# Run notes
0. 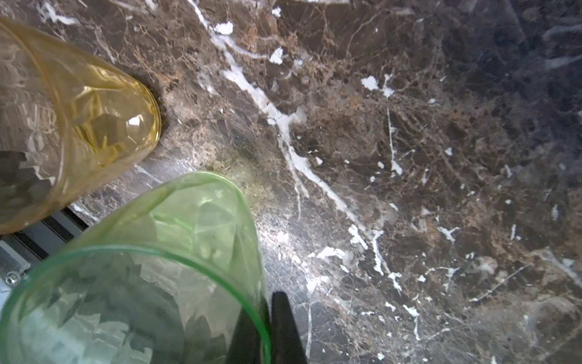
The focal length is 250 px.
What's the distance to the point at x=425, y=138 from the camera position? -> That's 17.4 centimeters.
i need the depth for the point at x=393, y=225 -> Looks like 18.9 centimeters.
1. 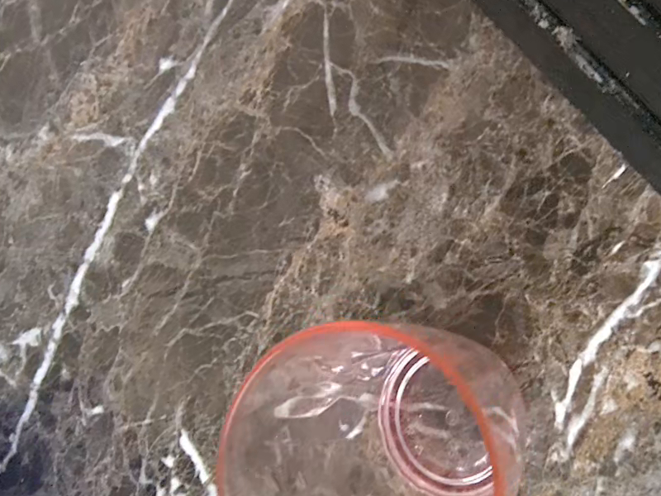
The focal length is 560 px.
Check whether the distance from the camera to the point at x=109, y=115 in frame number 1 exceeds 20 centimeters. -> Yes
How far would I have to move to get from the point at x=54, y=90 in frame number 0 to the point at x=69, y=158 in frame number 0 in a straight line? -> Looks like 2.4 centimeters.
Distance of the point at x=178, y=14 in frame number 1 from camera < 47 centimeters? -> Yes
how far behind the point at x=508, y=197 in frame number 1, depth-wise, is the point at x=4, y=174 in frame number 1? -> That's about 14.4 centimeters.
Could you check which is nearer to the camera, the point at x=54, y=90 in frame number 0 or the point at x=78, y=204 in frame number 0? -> The nearer one is the point at x=54, y=90 in frame number 0.
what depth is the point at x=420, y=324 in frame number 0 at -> Approximately 20.7 centimeters.
